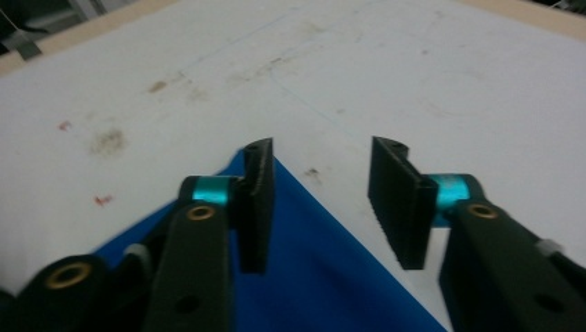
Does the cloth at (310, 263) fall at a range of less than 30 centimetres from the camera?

Yes.

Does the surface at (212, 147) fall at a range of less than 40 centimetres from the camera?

Yes.

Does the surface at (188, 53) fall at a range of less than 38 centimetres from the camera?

Yes.

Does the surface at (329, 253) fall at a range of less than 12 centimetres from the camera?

No.

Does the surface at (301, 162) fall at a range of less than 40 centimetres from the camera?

Yes.

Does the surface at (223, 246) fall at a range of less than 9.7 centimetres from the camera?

Yes.

